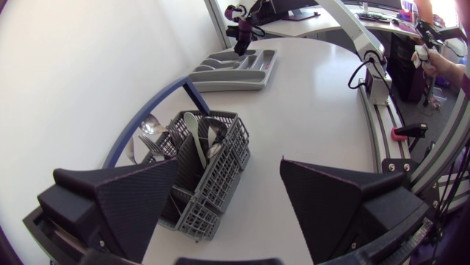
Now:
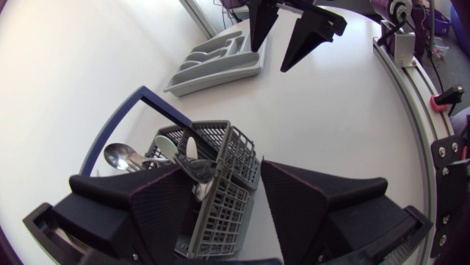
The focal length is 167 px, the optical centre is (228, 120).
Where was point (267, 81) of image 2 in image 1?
[267, 96]
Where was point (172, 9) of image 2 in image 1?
[197, 16]
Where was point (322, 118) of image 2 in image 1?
[302, 131]
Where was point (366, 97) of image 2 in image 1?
[339, 122]
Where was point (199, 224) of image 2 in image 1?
[207, 172]
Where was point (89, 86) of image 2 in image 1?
[112, 63]
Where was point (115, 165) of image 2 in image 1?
[144, 129]
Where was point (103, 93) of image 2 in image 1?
[123, 73]
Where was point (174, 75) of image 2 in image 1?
[189, 74]
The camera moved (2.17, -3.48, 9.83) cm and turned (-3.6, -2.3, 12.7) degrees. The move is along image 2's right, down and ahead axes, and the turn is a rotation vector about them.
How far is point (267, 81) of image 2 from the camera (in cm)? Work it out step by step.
In image 1: (267, 96)
Lens distortion: small
Corrected for the turn = (267, 96) rotated by (3.6, 2.3, -12.7) degrees = (267, 76)
Shift in y = 76 - 81 = -5 px, too small to triangulate
Depth by eye ≈ 38.7 cm
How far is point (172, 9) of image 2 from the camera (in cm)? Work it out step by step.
In image 1: (197, 16)
Lens distortion: too large to triangulate
Depth by eye ≈ 91.4 cm
